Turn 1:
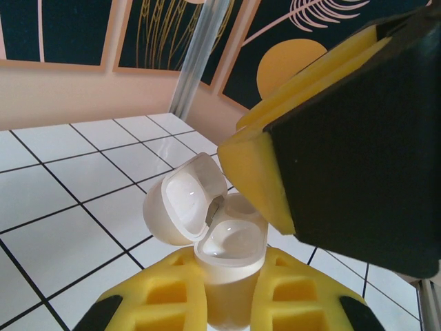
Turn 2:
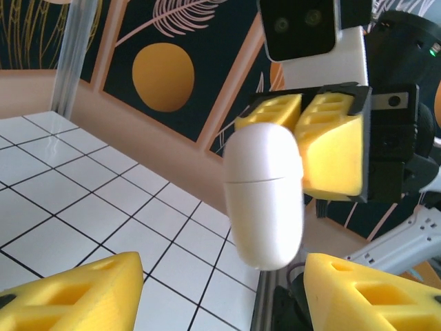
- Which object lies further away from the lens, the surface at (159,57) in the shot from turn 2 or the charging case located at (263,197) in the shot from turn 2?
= surface at (159,57) in the shot from turn 2
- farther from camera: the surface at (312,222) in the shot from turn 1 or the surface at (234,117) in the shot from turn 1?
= surface at (234,117) in the shot from turn 1
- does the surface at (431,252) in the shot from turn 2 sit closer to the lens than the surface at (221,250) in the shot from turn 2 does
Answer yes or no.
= yes
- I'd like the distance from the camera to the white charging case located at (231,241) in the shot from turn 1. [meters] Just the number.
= 0.088
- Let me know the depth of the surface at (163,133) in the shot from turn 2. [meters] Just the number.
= 0.772
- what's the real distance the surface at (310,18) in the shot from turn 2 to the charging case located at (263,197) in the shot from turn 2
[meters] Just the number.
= 0.124
